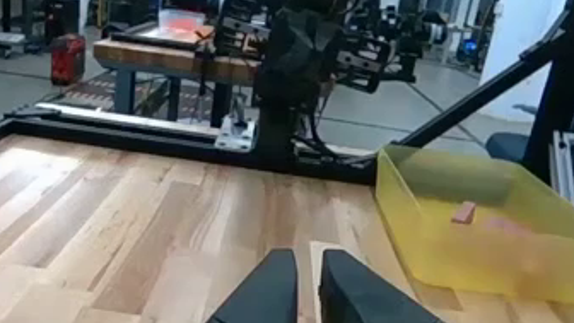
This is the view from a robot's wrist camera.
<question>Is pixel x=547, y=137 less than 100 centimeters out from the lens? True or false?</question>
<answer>true</answer>
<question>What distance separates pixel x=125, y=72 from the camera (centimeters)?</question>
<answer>roughly 179 centimeters</answer>
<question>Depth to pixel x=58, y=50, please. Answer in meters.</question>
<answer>roughly 4.67 meters</answer>
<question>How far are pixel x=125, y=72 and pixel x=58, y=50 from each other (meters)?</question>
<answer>roughly 3.28 meters</answer>
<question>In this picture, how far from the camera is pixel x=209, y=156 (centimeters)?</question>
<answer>roughly 76 centimeters</answer>
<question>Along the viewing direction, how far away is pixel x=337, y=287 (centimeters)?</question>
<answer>roughly 9 centimeters</answer>
